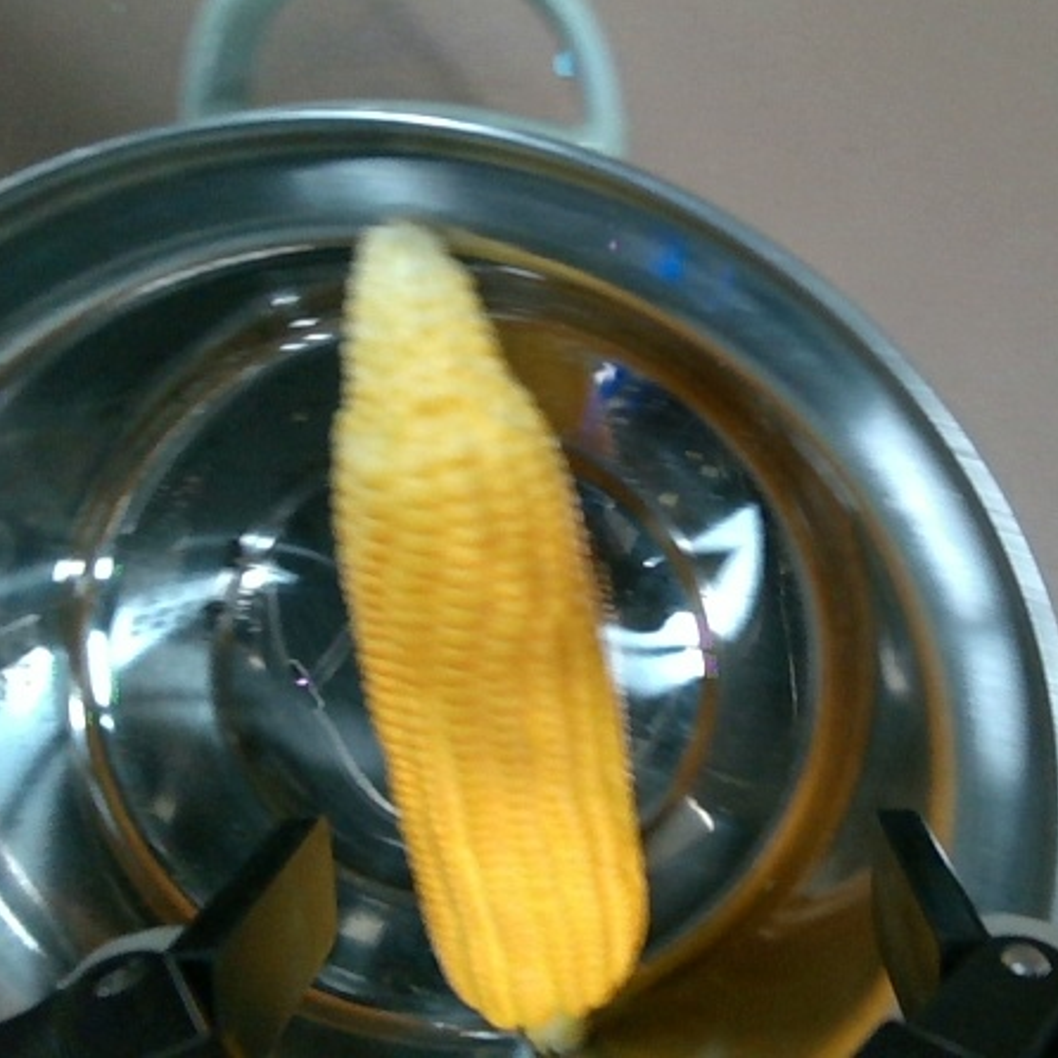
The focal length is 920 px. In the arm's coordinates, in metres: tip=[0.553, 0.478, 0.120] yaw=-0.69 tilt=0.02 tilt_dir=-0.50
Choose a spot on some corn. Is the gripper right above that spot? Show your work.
Corn: pixel (485, 703)
Spot straight below the gripper: (610, 747)
Gap right in the picture ≈ -0.025 m
Gap up in the picture ≈ 0.014 m
Picture right, in the arm's axes = (cos(yaw), sin(yaw)) = (cos(-0.69), sin(-0.69)) = (0.771, -0.637)
Picture up, in the arm's axes = (-sin(yaw), cos(yaw)) = (0.637, 0.771)
Move = gap right × picture right + gap up × picture up = -0.025 × (0.771, -0.637) + 0.014 × (0.637, 0.771) = (-0.010, 0.027) m
Goal = tip + move = (0.553, 0.478) + (-0.010, 0.027) = (0.543, 0.505) m
Length of the move = √((-0.010)² + 0.027²) = 0.029 m
Lined up (within 0.02 m)? 0.029 ≥ 0.02, so no
